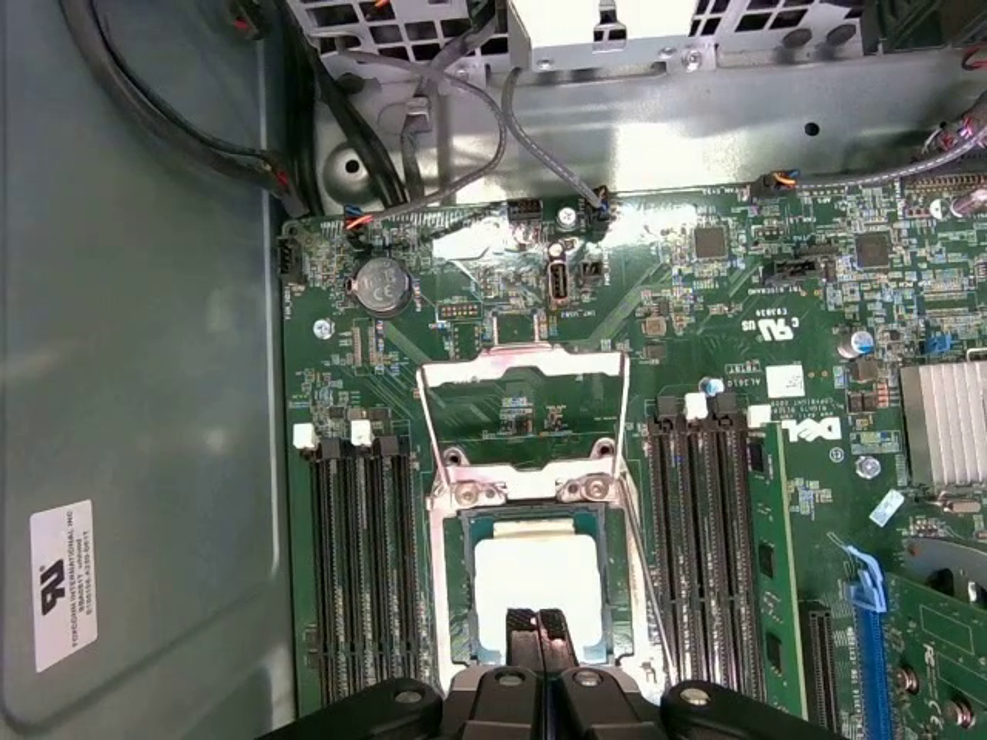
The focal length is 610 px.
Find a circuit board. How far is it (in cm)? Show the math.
Pixel: (734, 301)
Edges: (289, 480), (907, 457)
Size in pixels = √((907 - 289)² + (480 - 457)²) = 618 px
Real size ≈ 22.4 cm
Depth = focal length · real size / size in pixels = 610 · 22.4 / 618 = 22.1 cm
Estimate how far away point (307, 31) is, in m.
0.220
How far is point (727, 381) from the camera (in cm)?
22.1
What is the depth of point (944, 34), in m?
0.175
